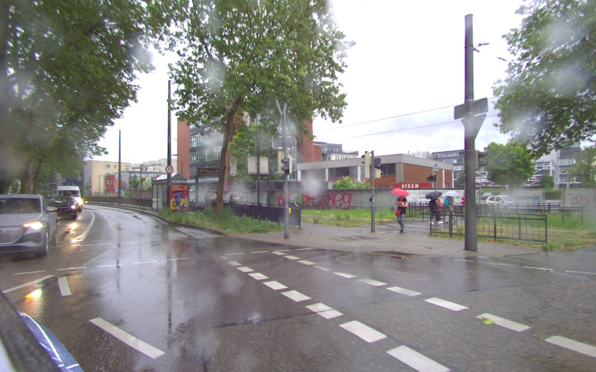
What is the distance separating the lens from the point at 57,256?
7.97 m

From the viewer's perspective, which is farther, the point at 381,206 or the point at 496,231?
the point at 381,206

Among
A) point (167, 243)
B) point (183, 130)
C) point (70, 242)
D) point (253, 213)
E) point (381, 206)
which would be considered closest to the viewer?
point (70, 242)

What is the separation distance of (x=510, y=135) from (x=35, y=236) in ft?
89.5

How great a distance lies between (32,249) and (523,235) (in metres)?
16.2

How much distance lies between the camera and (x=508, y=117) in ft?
67.8

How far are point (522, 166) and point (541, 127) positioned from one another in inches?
1194

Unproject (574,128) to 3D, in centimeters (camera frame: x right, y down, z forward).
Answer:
(1969, -398, 2237)

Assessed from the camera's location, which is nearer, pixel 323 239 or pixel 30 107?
pixel 323 239

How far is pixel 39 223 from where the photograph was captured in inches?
314

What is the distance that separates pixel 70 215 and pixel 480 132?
2373 centimetres

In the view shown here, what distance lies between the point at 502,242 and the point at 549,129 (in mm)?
15555

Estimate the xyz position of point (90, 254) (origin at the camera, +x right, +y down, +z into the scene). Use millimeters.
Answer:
(-5718, 1821, 8463)

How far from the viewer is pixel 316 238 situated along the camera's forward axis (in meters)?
11.5

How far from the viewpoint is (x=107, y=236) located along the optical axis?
12.3 m

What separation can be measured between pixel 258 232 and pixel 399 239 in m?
5.55

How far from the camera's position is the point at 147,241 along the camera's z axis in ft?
35.4

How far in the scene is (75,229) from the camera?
15.4 metres

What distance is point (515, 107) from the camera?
19.2 m

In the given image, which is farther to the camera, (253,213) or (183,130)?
(183,130)

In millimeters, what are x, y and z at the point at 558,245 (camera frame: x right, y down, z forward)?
(8062, 1785, 9743)

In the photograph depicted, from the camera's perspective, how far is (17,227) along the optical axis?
296 inches

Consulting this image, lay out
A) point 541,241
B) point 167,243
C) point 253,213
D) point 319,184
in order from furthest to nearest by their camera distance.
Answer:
point 319,184, point 167,243, point 253,213, point 541,241
